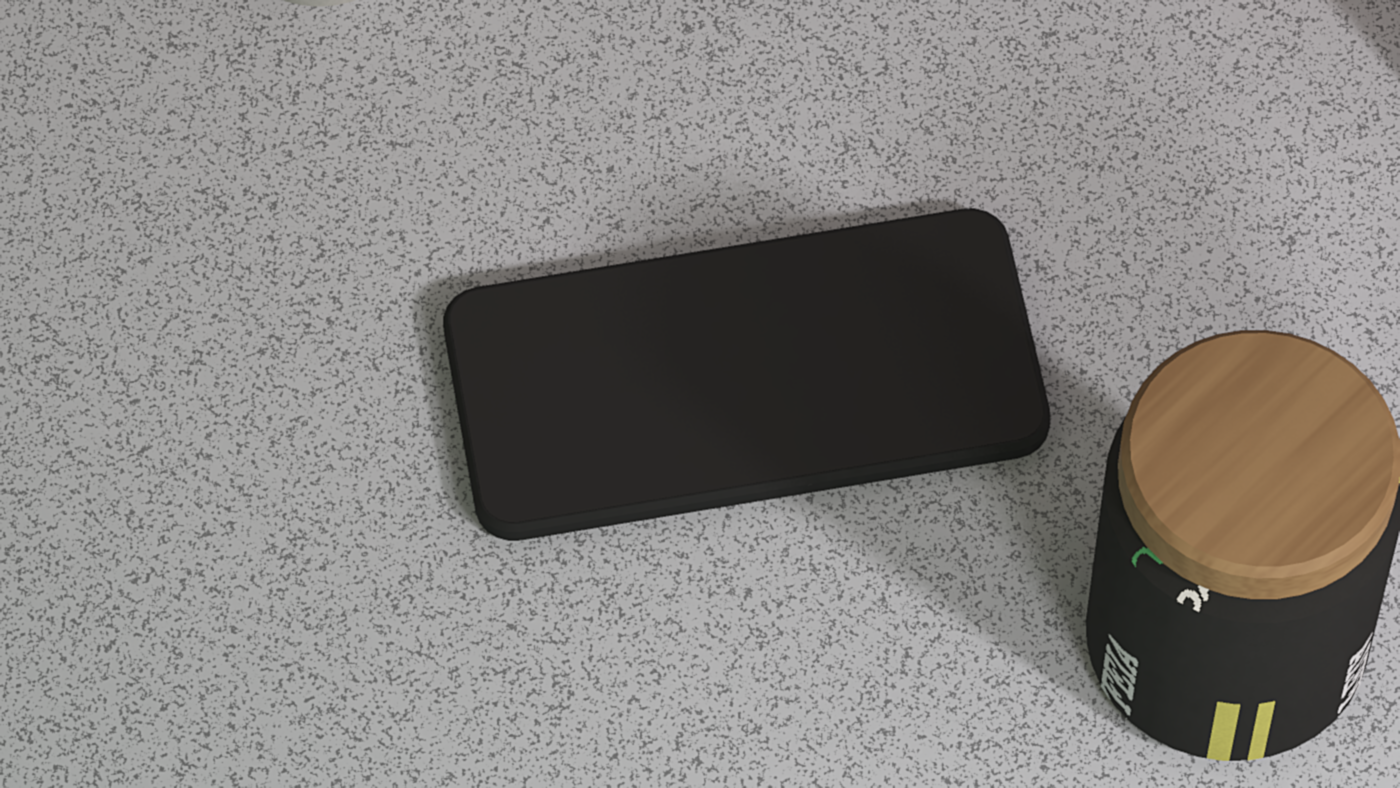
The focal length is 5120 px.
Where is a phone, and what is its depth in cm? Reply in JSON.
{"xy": [744, 374], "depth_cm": 130.0}
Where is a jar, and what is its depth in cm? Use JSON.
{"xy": [1243, 545], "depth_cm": 116.8}
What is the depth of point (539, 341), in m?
1.30
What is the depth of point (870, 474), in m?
1.29
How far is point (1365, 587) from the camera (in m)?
1.19
